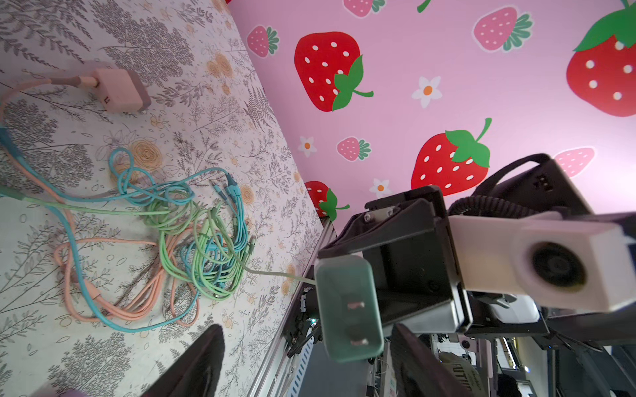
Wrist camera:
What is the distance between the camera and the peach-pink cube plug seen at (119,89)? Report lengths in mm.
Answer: 262 mm.
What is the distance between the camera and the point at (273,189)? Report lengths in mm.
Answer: 520 mm.
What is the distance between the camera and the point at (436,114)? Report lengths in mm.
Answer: 521 mm.
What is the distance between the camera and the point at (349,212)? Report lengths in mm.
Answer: 720 mm.
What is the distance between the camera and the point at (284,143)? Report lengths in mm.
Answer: 605 mm.
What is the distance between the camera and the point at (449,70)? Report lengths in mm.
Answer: 477 mm.
